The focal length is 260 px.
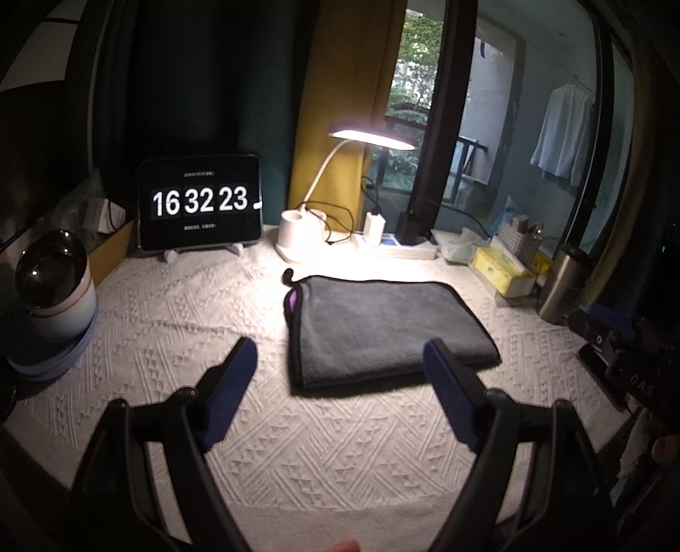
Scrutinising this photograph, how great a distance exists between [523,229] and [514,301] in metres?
0.215

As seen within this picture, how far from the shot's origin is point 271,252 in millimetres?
495

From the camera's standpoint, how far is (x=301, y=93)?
1.342ft

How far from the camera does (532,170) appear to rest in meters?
1.847

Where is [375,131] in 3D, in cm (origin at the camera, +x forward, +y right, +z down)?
(30.0, 4.9, -18.5)

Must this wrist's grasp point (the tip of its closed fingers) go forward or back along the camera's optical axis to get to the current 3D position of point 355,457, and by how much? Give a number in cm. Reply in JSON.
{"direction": "forward", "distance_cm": 7.2}

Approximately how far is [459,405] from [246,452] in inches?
8.16

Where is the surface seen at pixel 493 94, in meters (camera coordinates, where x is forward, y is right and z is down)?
(1.710, 1.488, -1.727)

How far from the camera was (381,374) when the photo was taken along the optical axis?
27.9cm

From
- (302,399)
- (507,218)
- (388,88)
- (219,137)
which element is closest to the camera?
(302,399)

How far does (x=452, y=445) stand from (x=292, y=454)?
6.62 inches

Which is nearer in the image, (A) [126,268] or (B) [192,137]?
(A) [126,268]

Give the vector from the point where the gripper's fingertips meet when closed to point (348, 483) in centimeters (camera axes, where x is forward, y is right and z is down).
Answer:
(4.8, 1.0, 15.3)

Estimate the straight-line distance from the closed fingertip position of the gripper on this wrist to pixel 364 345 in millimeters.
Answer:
196

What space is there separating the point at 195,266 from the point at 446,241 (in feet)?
1.834

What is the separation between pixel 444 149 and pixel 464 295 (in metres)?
0.395

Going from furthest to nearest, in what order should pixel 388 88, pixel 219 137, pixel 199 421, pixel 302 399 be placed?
pixel 219 137 → pixel 388 88 → pixel 302 399 → pixel 199 421

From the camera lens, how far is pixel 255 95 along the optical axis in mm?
393

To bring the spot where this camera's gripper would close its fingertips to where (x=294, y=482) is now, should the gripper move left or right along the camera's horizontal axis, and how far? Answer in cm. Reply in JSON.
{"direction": "left", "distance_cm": 3.8}

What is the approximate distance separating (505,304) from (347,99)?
50.7cm

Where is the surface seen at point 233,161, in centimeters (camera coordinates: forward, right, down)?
(45.6, -20.9, -22.5)

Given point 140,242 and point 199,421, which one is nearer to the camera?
point 199,421

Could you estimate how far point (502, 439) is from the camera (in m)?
0.050

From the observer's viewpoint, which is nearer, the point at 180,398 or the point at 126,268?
the point at 180,398

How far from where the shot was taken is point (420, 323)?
0.374m

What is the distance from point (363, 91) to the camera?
401mm

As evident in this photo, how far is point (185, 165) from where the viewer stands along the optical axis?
0.410m
